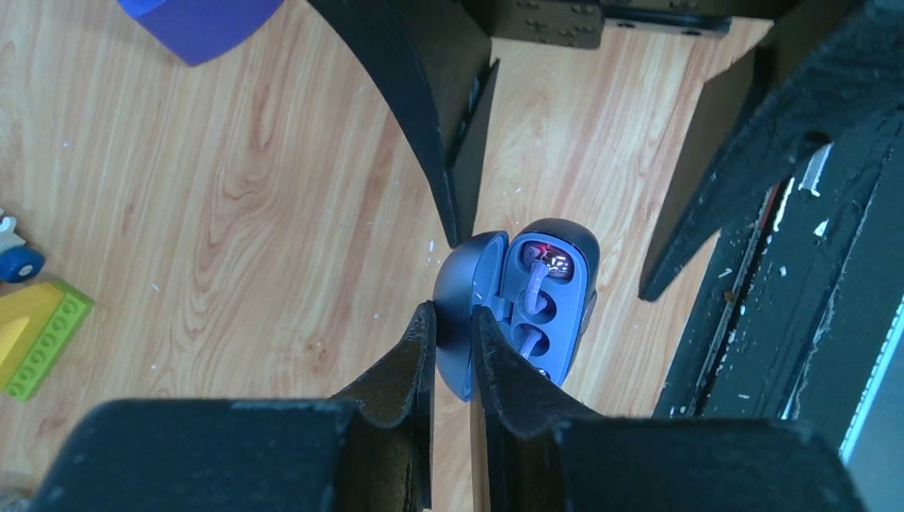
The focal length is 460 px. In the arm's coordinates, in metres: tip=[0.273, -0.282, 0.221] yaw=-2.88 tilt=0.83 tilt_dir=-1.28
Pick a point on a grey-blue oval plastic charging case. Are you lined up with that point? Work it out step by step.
Grey-blue oval plastic charging case: at (484, 272)
Spot straight below the gripper: (456, 314)
Offset right in the image ≈ 0.009 m
Offset up in the image ≈ 0.014 m
Image right, in the arm's axes = (cos(yaw), sin(yaw)) = (cos(-2.88), sin(-2.88)) = (-0.966, -0.259)
Image up, in the arm's axes = (-sin(yaw), cos(yaw)) = (0.259, -0.966)
Move = offset right × image right + offset up × image up = 0.009 × (-0.966, -0.259) + 0.014 × (0.259, -0.966) = (-0.005, -0.016) m
New position = tip + move = (0.273, -0.282) + (-0.005, -0.016) = (0.268, -0.298) m
Length of the move = √((-0.005)² + (-0.016)²) = 0.017 m
Lined up (within 0.02 m)? 0.017 < 0.02, so yes
